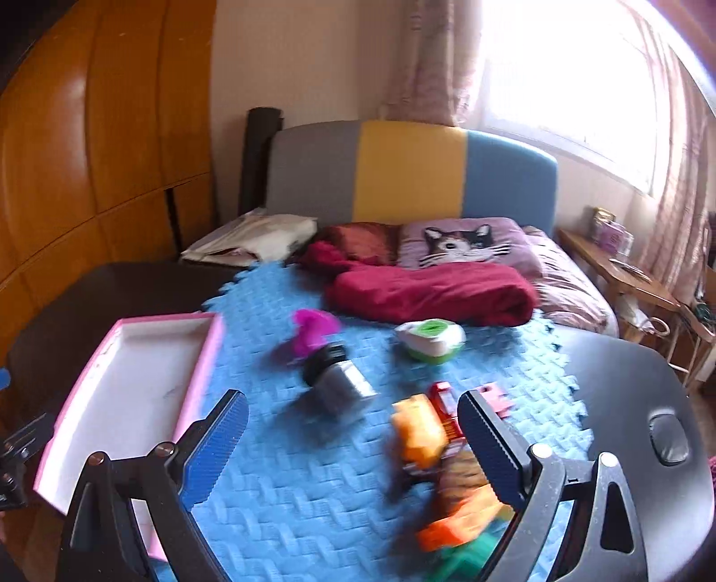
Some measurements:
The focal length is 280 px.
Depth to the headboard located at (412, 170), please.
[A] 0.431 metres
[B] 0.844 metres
B
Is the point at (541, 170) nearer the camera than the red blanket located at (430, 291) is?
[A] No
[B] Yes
A
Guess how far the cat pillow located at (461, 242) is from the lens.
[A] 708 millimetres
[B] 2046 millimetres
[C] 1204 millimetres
A
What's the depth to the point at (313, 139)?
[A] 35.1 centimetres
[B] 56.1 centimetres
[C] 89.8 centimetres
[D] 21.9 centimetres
C
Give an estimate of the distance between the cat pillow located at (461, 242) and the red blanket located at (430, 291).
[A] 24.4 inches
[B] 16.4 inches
B
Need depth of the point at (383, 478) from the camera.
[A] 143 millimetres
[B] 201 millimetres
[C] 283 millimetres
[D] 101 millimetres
B
